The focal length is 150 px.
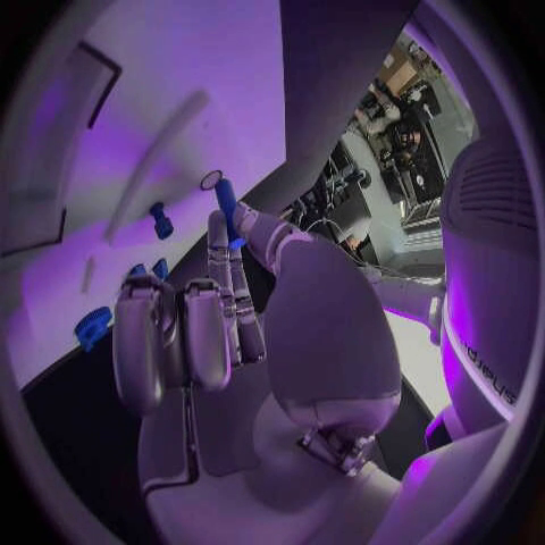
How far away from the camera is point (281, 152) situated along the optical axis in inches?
6.75

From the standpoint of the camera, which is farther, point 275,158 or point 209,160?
point 275,158

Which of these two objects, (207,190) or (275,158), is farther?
(275,158)

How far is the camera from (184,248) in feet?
0.676

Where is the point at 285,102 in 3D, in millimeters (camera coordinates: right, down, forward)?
(14, -111, 95)

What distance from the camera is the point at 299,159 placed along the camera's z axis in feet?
0.760

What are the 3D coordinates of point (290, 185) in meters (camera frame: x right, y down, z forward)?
(0.052, -0.168, 0.346)

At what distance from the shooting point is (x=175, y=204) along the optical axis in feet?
0.361

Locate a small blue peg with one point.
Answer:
(226, 204)

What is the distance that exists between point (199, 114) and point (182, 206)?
7.3cm

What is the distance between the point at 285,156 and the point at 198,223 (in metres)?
0.138

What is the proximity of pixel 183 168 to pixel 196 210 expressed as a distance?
2.55 inches

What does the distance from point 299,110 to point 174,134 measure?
0.117 metres

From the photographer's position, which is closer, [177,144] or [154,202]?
[177,144]

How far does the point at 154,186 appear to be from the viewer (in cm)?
7.7

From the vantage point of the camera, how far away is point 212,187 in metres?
0.132

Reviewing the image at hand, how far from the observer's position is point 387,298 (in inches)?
14.64

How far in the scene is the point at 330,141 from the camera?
0.236 metres
